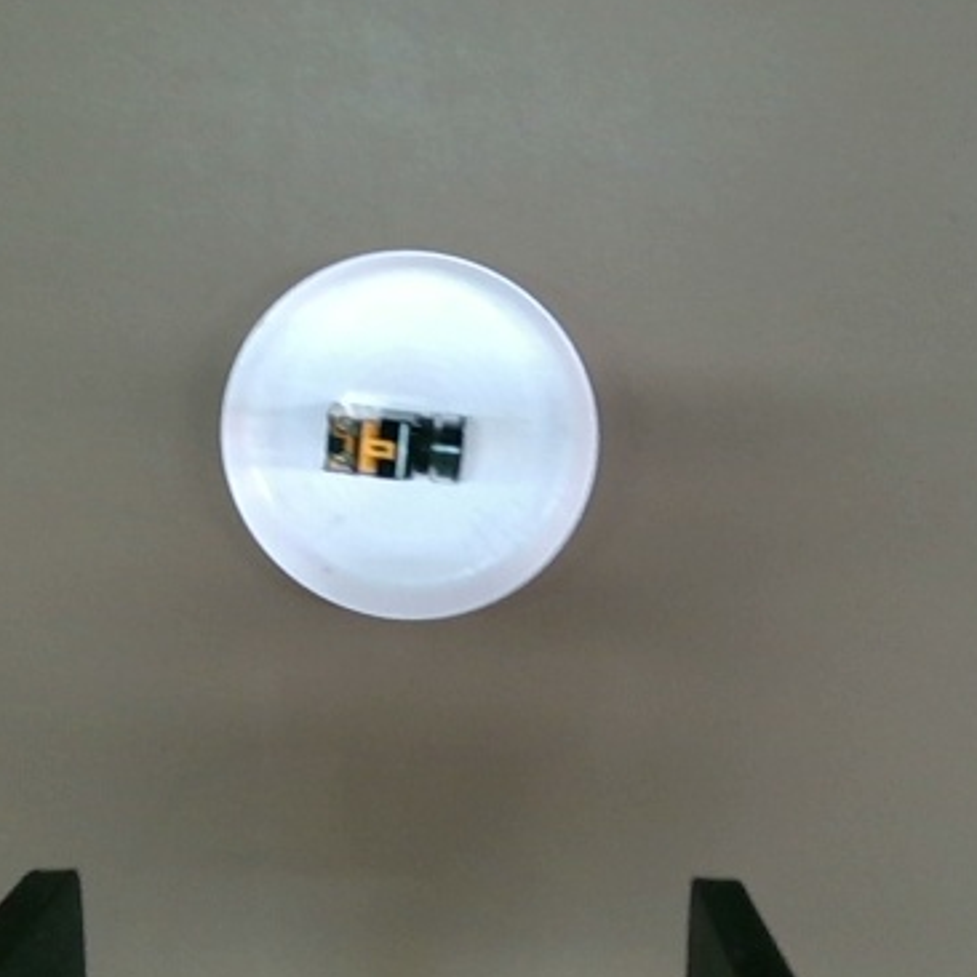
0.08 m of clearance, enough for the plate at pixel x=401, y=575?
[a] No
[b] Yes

a

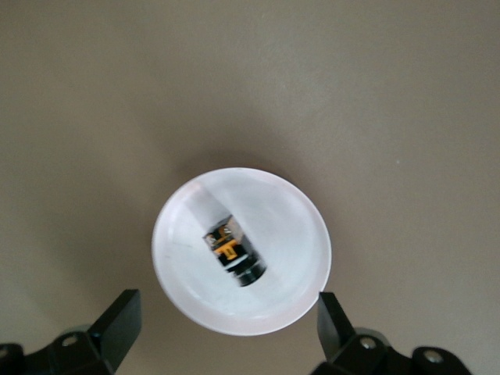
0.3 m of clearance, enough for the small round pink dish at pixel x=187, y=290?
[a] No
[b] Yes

b

